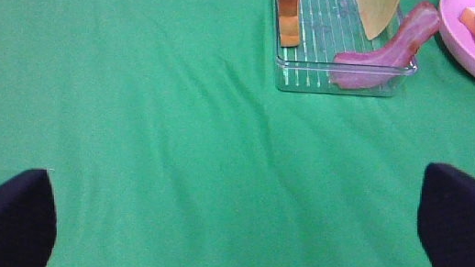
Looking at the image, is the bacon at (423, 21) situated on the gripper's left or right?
right
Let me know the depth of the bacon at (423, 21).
0.428 m
